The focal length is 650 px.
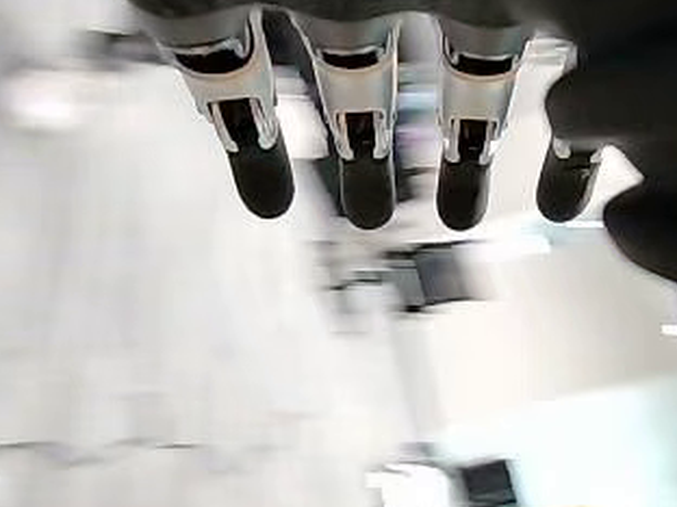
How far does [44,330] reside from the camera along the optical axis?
1172 millimetres

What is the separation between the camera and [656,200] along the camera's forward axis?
6.0 centimetres

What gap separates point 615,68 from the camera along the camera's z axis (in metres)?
0.056

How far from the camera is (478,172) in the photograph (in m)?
0.182

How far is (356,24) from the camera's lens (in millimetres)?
105

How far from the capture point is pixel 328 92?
6.18 inches

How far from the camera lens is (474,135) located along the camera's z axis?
0.538 feet

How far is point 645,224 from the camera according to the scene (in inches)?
2.41
